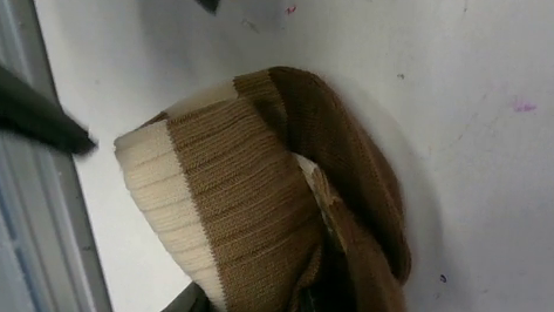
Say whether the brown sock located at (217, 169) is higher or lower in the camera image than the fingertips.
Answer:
Higher
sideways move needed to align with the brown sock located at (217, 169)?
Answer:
Left by 0.9 centimeters
